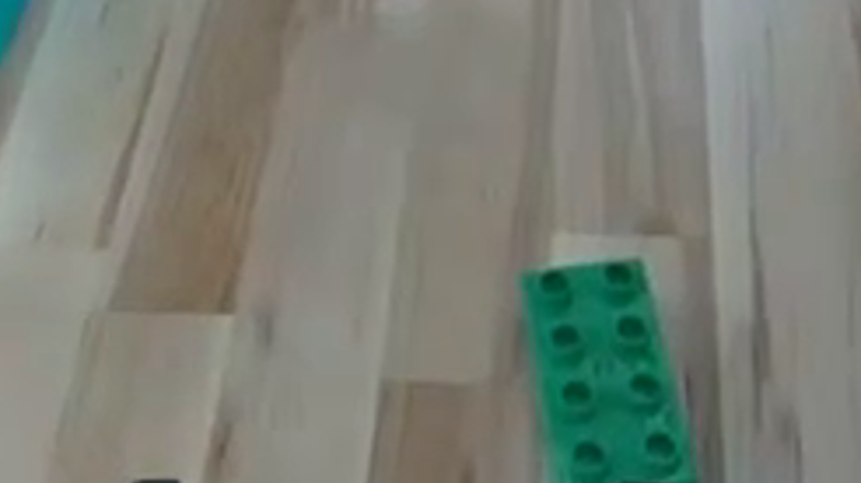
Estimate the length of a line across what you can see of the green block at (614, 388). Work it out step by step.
Real span ≈ 3.2 cm
Edge pixels: (540, 403), (674, 377)
Span in the image = sqrt((674 - 540)^2 + (403 - 377)^2) = 136 px
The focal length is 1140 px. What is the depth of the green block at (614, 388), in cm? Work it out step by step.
Distance = focal length * real span / span in the image = 1140 * 3.2 / 136 = 26.8 cm
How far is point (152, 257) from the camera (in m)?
0.337
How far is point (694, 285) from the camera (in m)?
0.302
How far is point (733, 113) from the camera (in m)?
0.329
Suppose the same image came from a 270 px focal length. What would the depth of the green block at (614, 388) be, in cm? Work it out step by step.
Distance = focal length * real span / span in the image = 270 * 3.2 / 136 = 6.4 cm
